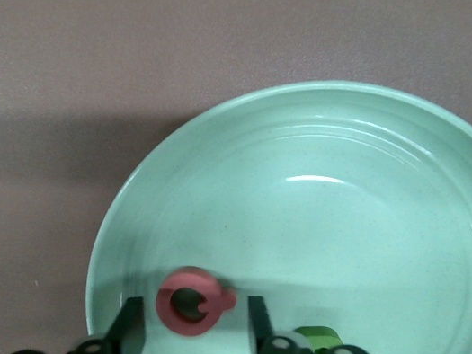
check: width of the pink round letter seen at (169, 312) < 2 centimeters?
no
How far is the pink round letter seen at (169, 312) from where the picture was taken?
16.3 centimeters
